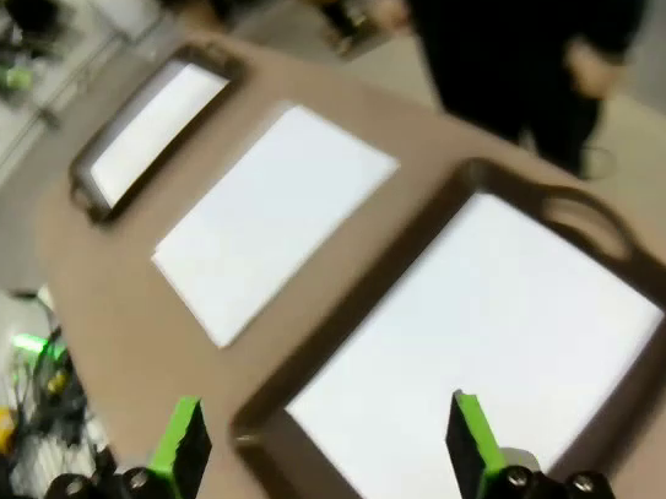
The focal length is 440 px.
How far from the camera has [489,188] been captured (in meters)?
0.430

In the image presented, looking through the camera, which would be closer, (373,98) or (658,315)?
(658,315)

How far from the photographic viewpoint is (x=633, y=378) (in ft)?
0.980

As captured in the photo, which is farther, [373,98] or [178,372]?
[373,98]

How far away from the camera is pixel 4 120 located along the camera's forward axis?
317.5 centimetres

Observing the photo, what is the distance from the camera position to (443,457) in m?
0.336

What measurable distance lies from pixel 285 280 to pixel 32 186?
11.665 feet

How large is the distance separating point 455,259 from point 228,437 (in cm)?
29.6

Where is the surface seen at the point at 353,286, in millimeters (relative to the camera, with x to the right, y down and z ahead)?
(20, 35, 423)

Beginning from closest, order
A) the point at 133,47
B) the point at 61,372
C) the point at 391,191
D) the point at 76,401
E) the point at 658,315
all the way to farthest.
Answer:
the point at 658,315 → the point at 391,191 → the point at 76,401 → the point at 61,372 → the point at 133,47

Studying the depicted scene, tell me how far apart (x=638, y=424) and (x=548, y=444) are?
0.254ft

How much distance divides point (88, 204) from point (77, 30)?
3721 millimetres

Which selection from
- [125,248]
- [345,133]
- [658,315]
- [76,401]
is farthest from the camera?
[76,401]

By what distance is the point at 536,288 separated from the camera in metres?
0.370

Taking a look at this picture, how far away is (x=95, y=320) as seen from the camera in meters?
0.601

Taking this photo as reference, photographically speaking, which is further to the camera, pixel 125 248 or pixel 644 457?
pixel 125 248

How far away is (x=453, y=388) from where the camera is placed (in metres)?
0.362

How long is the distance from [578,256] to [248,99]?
1.774ft

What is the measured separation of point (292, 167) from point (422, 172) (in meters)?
0.175

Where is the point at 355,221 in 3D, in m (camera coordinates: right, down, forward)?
(0.024, -0.031, 0.491)

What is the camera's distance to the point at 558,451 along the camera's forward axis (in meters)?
0.299

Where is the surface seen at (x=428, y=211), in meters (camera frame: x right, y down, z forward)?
(0.095, -0.038, 0.433)

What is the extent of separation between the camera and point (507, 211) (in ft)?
1.361
